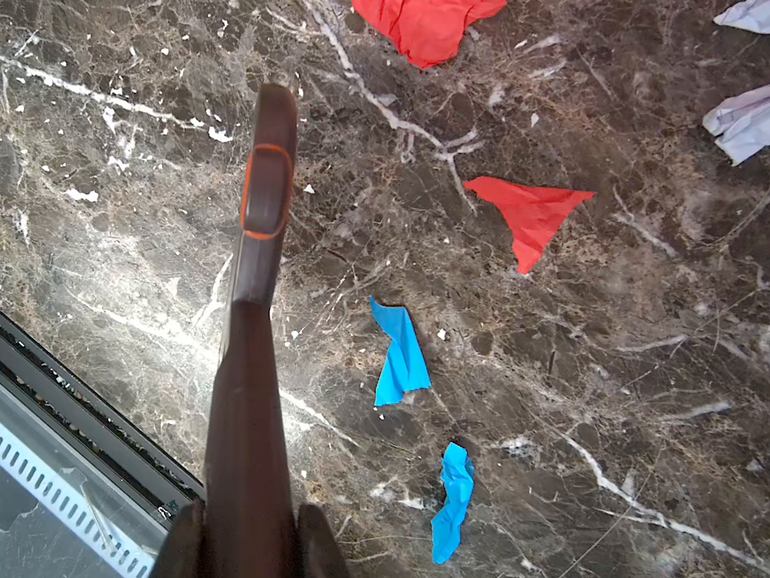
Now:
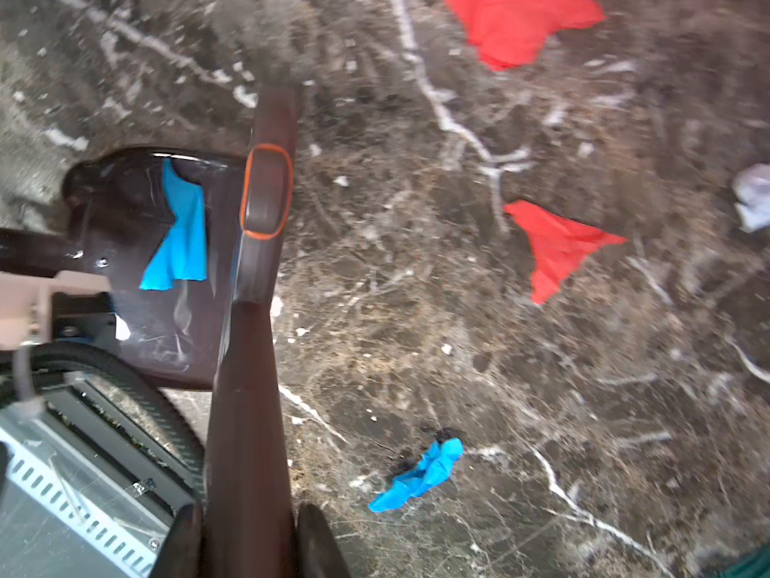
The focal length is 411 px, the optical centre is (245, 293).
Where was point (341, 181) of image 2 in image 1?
[308, 189]
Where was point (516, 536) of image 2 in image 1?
[573, 546]
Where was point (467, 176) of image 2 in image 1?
[424, 164]
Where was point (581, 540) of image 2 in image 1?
[658, 548]
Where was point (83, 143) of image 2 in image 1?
[94, 195]
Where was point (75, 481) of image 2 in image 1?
[105, 508]
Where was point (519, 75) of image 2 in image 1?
[451, 69]
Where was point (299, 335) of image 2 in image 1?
[293, 338]
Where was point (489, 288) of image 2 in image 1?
[471, 266]
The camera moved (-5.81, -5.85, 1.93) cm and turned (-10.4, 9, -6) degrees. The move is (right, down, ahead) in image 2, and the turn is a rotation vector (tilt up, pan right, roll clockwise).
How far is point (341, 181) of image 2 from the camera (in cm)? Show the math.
Same point in image 1: (308, 189)
Lens distortion: small
With the camera's turn undone = (308, 189) rotated by (10.4, -9, 6) degrees = (260, 111)
Shift in x = 260 - 341 = -81 px
Pixels from centre = 260 - 245 = 15 px
Depth = (focal length * move right - pixels from centre * move ahead) / shift = (411 * (-5.81) - 15 * 1.93) / (-81) = (-2387.91 - 28.95) / (-81) = -2416.86 / (-81) = 29.8 cm
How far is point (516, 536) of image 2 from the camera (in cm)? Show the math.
Same point in image 1: (573, 546)
Lens distortion: small, but non-square pixels can throw off triangulation
Depth by eye: about 36.4 cm
